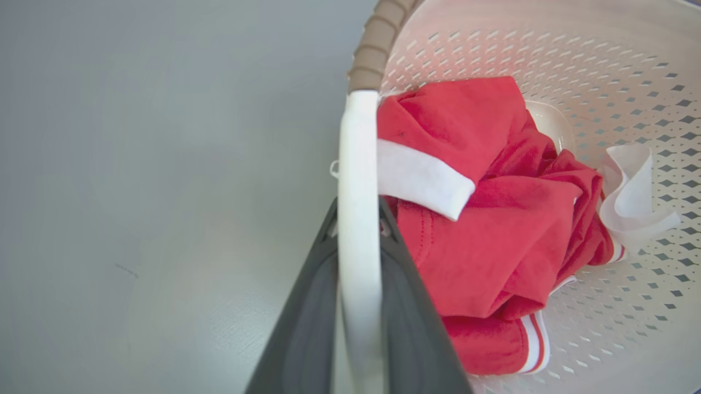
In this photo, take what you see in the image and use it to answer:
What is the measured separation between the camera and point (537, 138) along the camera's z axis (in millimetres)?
202

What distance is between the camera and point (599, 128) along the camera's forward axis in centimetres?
22.7

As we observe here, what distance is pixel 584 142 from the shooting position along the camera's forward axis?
0.24 meters

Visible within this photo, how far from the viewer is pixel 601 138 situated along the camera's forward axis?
22.7cm
